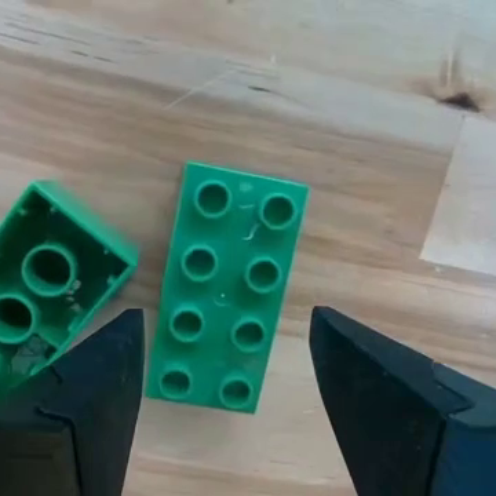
Say the depth of the green block at column 241, row 208. Reply in plain English.
Answer:
0.11 metres or so.
